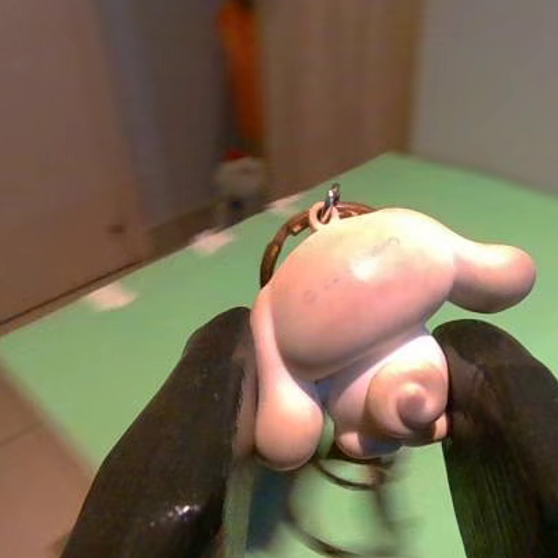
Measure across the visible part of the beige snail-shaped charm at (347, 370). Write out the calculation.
Physical size ≈ 5.0 cm
Endpoints: (291, 468), (435, 221)
Size in the image = sqrt((435 - 291)^2 + (468 - 221)^2) = 286 px
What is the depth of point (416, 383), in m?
0.080
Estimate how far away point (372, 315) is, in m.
0.082
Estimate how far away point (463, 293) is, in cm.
9.9
